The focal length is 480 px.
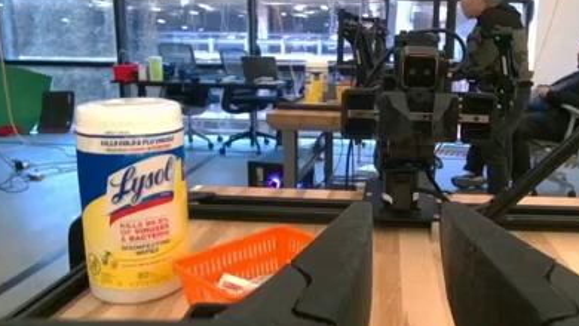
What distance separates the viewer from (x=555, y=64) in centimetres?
392.7

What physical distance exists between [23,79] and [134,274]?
493.5cm

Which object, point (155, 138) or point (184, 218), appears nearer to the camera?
point (155, 138)

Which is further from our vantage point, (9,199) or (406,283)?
(9,199)

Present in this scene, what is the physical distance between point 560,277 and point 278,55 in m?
4.831

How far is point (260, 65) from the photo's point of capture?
4.219m

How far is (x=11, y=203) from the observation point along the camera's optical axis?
12.650 ft

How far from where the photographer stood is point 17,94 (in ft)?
15.847

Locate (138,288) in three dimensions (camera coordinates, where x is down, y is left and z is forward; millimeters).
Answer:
(135, 159, 558)

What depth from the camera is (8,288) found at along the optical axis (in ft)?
8.432

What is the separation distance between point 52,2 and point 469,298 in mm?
5840

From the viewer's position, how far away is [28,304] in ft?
1.768

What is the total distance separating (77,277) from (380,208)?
424mm

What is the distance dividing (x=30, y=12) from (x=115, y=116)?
5.492 metres

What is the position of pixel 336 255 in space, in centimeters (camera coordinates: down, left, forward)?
(1.5, -0.8, 7.8)

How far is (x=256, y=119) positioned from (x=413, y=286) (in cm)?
399.0

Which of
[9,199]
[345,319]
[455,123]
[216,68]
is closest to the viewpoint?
[345,319]

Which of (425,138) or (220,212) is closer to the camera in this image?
(425,138)

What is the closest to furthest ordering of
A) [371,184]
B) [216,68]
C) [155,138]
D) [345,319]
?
[345,319]
[155,138]
[371,184]
[216,68]

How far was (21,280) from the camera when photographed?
2635 mm

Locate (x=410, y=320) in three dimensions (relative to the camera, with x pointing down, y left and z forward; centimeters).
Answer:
(16.6, -12.8, 49.8)

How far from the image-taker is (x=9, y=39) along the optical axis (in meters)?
5.352

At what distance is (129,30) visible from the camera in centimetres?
506.0
